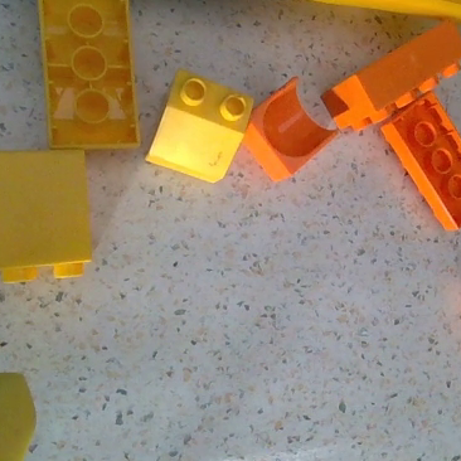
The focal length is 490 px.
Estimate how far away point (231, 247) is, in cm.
21.4
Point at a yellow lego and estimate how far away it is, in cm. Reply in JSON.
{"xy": [87, 58], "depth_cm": 17.9}
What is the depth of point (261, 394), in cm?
21.5
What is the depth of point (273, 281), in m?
0.220
